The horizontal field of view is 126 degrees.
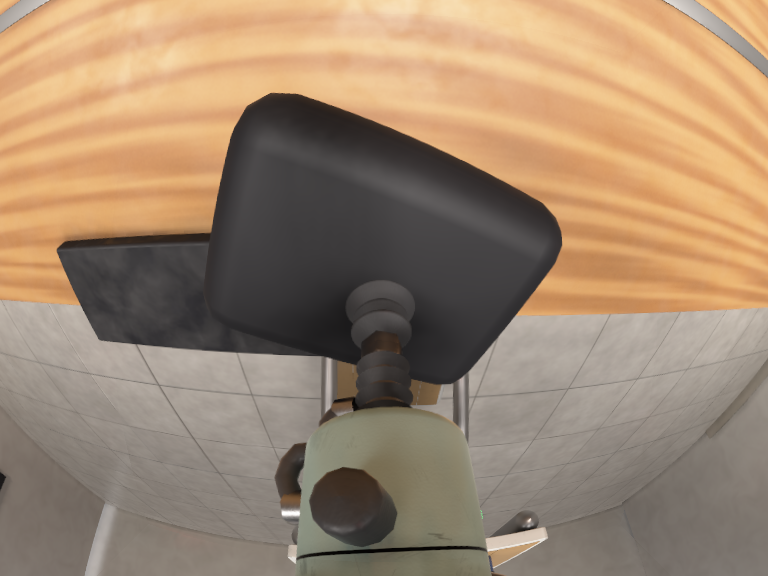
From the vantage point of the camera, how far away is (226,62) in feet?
0.728

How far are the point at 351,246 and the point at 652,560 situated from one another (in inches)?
261.91

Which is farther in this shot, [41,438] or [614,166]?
[41,438]

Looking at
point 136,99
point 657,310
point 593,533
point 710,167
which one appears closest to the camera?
point 136,99

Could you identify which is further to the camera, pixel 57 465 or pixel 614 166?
pixel 57 465

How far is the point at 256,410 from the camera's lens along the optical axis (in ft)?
5.909

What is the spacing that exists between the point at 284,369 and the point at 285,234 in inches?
63.06

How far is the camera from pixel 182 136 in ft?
0.835

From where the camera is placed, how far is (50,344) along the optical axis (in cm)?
149.4

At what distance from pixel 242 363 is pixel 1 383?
3.168 metres

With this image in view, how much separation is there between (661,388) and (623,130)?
2702mm

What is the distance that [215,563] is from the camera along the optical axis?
355.4cm

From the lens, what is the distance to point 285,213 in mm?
102

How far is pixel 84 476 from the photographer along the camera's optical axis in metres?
3.034

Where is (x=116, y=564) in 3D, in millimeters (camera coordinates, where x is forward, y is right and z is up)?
(3034, -4166, -4306)

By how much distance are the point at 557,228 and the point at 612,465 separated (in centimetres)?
407.2

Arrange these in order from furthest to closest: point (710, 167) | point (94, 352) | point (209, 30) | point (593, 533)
point (593, 533), point (94, 352), point (710, 167), point (209, 30)

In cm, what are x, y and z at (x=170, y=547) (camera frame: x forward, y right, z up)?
(357.4, -326.1, -396.4)

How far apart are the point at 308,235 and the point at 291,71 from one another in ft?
0.674

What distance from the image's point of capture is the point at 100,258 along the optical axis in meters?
0.296

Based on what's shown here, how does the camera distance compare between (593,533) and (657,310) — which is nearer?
(657,310)

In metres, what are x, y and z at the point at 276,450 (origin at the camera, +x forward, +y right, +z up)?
(2.091, -0.720, -1.089)

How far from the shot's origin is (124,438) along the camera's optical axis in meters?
2.139
